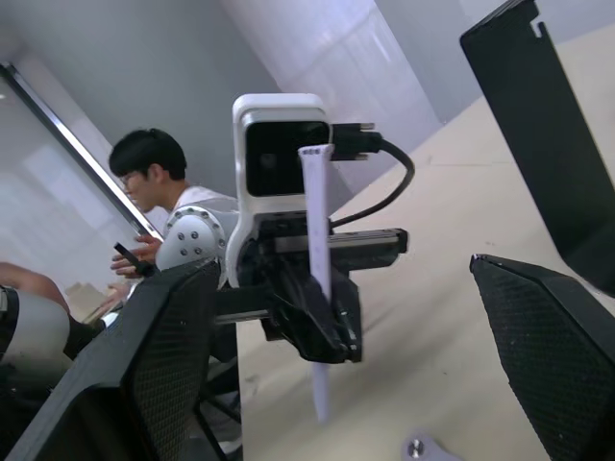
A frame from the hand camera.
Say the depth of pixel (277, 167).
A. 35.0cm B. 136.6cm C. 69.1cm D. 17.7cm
D.

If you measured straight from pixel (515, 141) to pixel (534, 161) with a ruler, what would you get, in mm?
18mm

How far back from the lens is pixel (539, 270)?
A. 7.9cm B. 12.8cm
A.

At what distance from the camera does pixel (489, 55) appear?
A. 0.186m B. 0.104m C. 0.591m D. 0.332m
A.

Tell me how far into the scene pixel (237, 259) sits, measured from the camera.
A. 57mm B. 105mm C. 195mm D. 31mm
C.

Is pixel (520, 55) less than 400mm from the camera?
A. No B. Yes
B.

